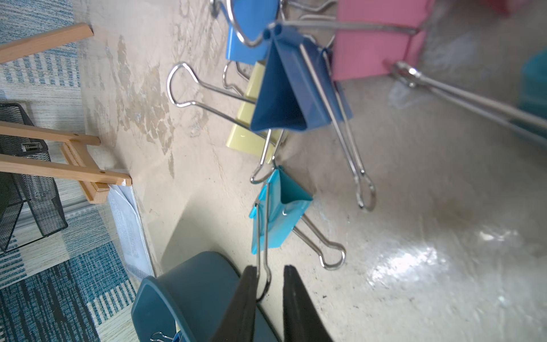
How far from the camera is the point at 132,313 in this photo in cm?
27.6

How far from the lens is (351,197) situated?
0.108 m

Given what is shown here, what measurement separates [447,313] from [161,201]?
1.017ft

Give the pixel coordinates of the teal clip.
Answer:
(278,213)

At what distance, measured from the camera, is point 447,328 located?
0.310ft

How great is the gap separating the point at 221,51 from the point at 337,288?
17.6 centimetres

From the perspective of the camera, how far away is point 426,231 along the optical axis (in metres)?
0.090

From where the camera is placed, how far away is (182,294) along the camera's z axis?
0.510 ft

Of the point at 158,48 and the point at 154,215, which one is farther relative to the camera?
the point at 154,215

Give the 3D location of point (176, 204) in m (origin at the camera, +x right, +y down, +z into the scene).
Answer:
(-0.123, 0.043, 0.252)

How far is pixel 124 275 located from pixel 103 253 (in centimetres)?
10.0

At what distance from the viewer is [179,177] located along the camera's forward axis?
0.752 feet

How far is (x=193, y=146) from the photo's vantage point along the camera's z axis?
0.639 feet

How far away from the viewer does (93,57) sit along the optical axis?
1.043ft

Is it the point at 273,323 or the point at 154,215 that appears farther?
the point at 154,215

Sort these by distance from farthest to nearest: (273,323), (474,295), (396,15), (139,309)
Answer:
(139,309)
(273,323)
(474,295)
(396,15)

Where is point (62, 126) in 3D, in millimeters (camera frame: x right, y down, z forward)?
(-506, -98, 466)
